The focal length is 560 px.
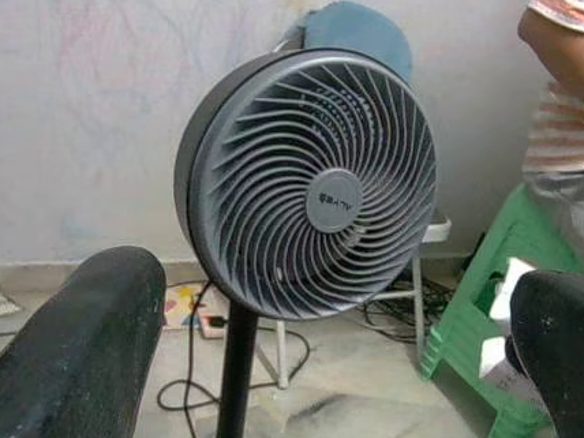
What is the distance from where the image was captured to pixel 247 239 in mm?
503

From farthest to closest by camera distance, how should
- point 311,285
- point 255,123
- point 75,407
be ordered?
point 311,285 → point 255,123 → point 75,407

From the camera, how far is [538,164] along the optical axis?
1069mm

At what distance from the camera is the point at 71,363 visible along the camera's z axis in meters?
0.064

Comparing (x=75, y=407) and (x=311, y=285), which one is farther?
(x=311, y=285)

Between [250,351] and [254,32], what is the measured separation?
2.839 feet

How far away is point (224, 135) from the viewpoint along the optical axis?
464 mm

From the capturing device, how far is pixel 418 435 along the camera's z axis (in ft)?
3.782

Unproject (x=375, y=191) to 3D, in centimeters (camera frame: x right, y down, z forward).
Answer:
(8.2, -2.6, 54.9)

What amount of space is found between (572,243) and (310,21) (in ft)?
2.484

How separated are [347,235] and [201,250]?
0.147 m

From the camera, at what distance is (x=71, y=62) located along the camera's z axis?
1216 mm

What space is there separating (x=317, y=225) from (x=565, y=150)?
2.289ft

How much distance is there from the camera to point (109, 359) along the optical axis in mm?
73

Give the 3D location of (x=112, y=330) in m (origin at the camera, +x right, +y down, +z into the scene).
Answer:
(-0.024, 0.015, 0.074)

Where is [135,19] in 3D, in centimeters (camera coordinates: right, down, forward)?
(-33.8, -42.9, 123.1)

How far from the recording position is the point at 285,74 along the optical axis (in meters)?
0.475

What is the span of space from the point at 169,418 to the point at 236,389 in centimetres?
42.7

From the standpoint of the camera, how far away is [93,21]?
3.943 feet

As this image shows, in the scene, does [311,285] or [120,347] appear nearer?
[120,347]

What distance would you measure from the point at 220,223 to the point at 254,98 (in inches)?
4.32

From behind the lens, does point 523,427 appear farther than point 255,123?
Yes

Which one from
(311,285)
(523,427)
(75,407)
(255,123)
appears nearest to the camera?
(75,407)
